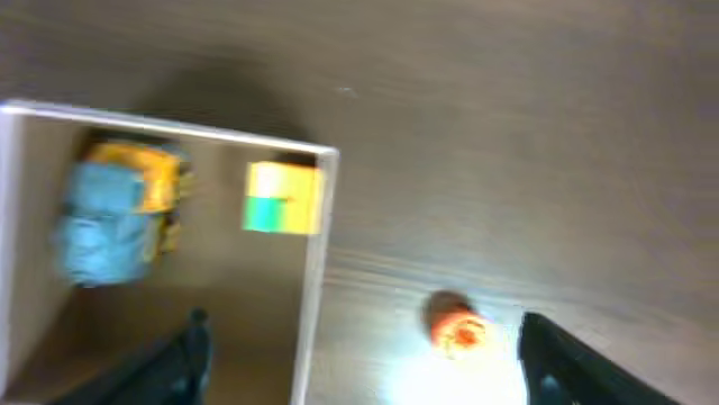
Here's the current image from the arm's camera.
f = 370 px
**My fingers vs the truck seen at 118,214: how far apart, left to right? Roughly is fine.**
left 6 inches

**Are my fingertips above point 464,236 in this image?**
no

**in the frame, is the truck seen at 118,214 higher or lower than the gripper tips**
higher

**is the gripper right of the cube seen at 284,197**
yes

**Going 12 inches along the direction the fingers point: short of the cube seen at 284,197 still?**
no

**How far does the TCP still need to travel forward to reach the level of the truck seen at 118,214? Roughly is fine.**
6 inches

